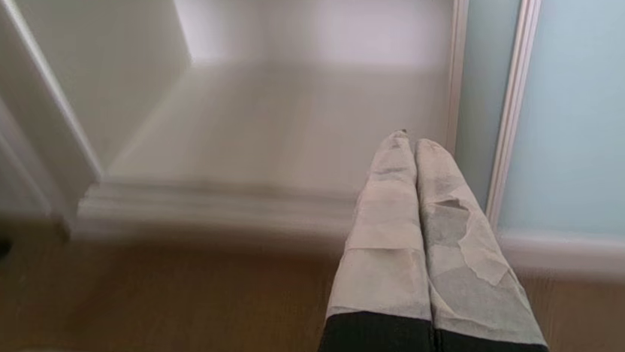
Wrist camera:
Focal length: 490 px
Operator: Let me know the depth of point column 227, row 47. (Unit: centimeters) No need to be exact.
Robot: 136 centimeters
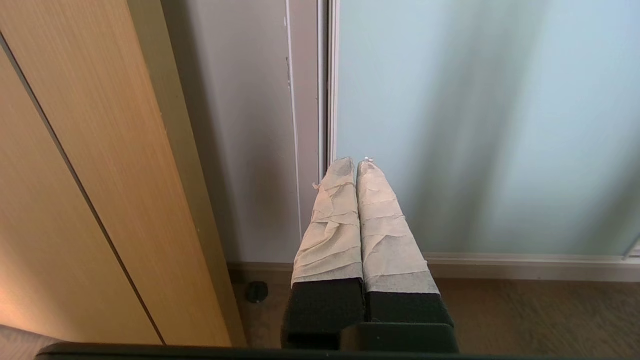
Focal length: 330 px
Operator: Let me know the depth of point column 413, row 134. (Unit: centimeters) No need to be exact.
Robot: 69 centimeters
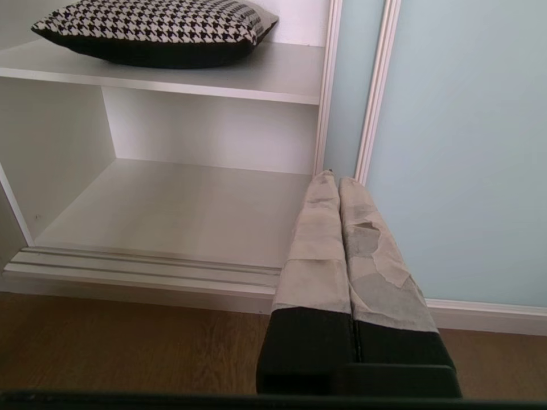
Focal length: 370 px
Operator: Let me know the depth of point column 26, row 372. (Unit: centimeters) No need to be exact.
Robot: 80 centimeters
